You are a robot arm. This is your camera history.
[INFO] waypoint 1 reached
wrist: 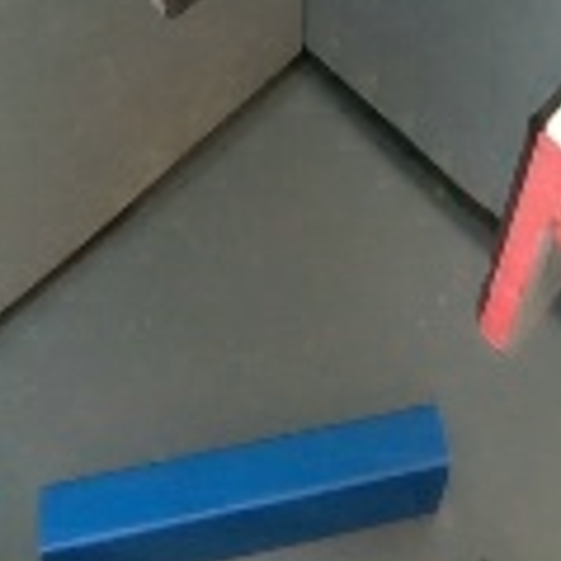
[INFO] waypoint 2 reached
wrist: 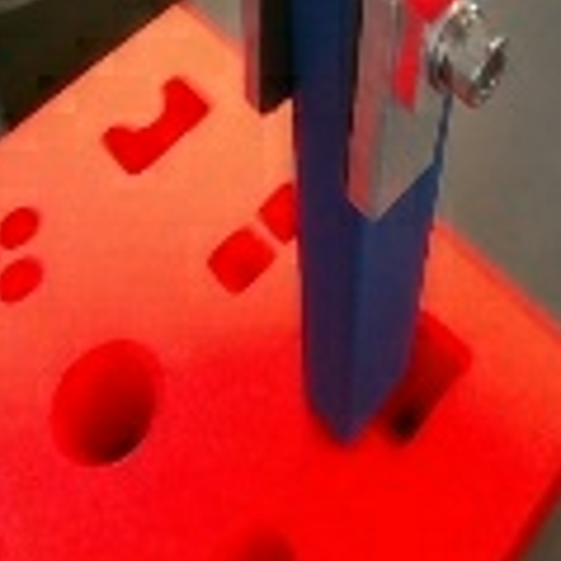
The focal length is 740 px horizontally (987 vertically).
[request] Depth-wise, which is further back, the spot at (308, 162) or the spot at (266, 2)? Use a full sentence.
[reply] Of the spot at (308, 162) and the spot at (266, 2), the more remote from the camera is the spot at (308, 162).
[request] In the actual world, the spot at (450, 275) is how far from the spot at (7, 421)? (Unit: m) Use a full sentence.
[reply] The spot at (450, 275) and the spot at (7, 421) are 0.158 m apart.
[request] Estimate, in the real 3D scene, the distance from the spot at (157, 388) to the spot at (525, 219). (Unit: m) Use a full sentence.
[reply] The Euclidean distance from the spot at (157, 388) to the spot at (525, 219) measures 0.185 m.
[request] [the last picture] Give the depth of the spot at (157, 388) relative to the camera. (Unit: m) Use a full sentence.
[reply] In camera coordinates, the spot at (157, 388) has a depth of 0.252 m.
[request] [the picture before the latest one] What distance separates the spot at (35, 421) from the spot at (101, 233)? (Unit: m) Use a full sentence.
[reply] A string stretched from the spot at (35, 421) to the spot at (101, 233) would measure 0.079 m.
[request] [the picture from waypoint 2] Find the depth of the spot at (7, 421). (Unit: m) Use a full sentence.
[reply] From where the picture was taken, the spot at (7, 421) is about 0.248 m away.
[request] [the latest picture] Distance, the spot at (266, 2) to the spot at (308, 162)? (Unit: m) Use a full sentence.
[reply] The Euclidean distance from the spot at (266, 2) to the spot at (308, 162) measures 0.035 m.
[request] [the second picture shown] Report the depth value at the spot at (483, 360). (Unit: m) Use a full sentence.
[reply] The spot at (483, 360) lies at roughly 0.248 m from the camera.
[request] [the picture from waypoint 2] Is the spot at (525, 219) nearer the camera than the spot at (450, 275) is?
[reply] no
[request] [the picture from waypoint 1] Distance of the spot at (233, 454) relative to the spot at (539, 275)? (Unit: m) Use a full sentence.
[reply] The segment joining the spot at (539, 275) and the spot at (233, 454) has a length of 0.168 m.
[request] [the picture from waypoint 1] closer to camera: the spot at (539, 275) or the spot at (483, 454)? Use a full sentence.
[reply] Of the spot at (539, 275) and the spot at (483, 454), the lower depth value goes to the spot at (539, 275).
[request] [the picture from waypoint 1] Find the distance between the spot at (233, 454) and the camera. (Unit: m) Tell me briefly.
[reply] The spot at (233, 454) is at a depth of 0.273 m.
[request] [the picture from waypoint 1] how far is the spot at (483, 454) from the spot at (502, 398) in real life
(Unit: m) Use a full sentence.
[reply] The estimated distance from the spot at (483, 454) to the spot at (502, 398) is 0.024 m.
